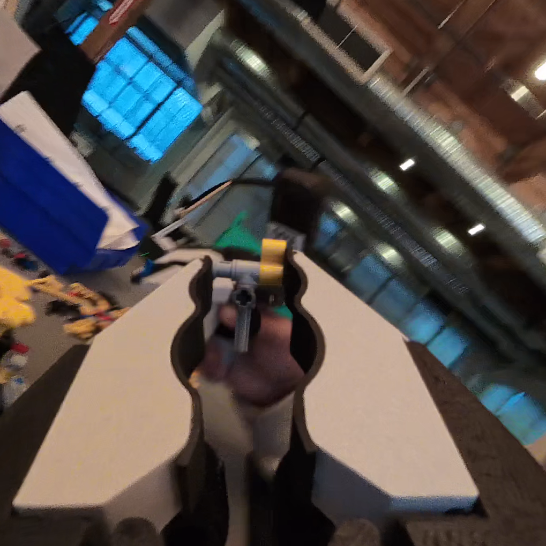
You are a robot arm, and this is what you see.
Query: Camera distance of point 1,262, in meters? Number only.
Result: 0.43
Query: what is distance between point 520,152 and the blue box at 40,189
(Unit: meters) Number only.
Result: 4.46
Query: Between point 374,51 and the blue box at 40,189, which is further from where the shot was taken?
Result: point 374,51
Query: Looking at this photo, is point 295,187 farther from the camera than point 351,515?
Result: yes
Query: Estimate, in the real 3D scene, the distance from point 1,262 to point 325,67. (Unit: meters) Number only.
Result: 3.90
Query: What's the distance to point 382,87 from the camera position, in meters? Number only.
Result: 3.65
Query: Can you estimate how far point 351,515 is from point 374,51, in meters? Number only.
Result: 4.00
